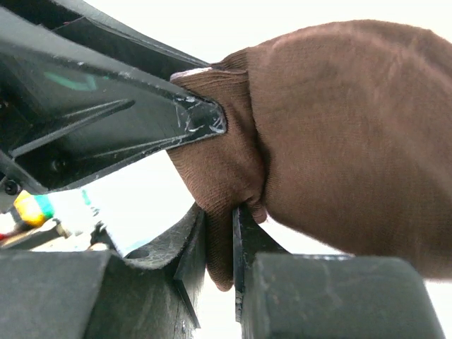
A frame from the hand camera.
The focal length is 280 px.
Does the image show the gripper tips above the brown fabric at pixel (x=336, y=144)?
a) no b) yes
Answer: a
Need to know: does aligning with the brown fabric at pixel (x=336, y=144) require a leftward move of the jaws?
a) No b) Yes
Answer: a
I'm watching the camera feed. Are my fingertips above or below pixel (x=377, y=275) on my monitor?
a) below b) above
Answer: b
